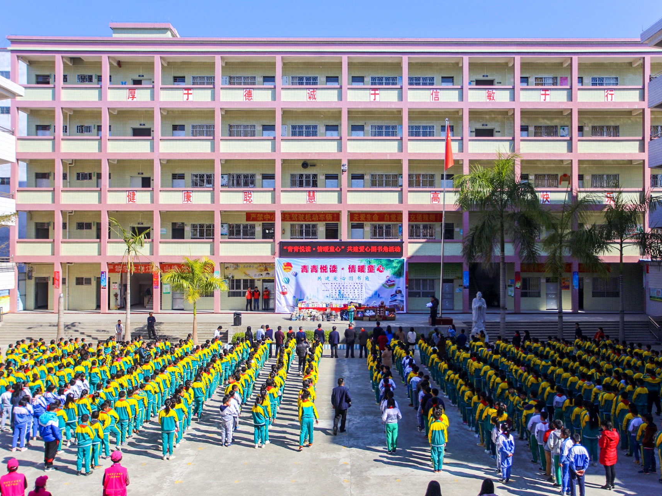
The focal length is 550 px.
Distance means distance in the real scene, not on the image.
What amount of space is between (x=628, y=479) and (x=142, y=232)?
96.5ft

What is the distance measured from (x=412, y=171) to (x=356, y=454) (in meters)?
23.7

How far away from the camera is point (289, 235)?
110 ft

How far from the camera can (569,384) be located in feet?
46.5

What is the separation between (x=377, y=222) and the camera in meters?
33.3

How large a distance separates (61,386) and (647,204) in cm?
2433

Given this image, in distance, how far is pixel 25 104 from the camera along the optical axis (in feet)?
105

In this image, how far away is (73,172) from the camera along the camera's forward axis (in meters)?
33.7

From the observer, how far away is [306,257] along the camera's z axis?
31536 millimetres

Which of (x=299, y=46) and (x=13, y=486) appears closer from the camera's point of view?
(x=13, y=486)

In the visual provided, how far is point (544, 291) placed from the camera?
33.6m

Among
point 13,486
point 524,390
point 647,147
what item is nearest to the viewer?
point 13,486

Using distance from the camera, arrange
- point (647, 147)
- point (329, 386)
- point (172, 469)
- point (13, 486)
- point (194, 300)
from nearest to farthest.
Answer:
point (13, 486) → point (172, 469) → point (329, 386) → point (194, 300) → point (647, 147)

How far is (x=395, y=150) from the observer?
105 ft

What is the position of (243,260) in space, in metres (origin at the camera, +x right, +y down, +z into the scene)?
(-5.06, 0.75, 32.05)

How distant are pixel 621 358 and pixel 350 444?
989 centimetres

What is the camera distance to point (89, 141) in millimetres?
32247

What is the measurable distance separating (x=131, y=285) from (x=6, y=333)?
861cm

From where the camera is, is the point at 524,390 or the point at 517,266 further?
the point at 517,266

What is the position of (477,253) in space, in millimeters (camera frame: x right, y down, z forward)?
(6517, 248, 24264)

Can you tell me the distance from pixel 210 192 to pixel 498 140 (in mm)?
17036

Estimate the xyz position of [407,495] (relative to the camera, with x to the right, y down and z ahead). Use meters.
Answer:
(1.34, 4.33, 9.61)

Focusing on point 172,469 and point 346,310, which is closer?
point 172,469
